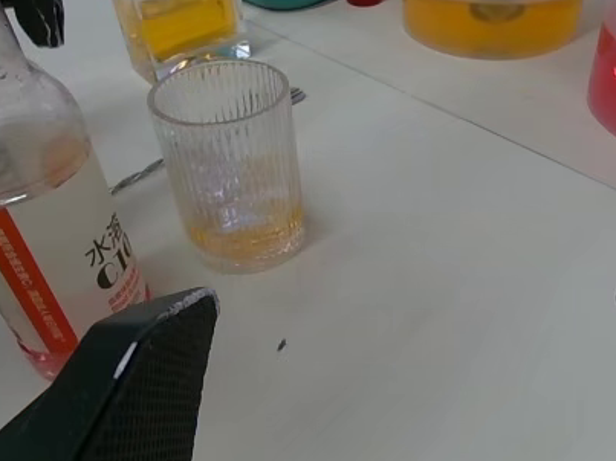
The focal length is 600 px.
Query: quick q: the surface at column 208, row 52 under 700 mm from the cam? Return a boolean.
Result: True
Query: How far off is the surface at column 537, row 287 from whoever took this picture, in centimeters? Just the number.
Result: 30.6
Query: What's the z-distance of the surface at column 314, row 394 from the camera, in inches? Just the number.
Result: 10.5
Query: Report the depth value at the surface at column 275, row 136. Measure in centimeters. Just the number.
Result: 29.7
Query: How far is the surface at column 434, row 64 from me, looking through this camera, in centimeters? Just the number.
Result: 52.0
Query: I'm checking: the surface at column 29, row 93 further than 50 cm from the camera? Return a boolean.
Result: False
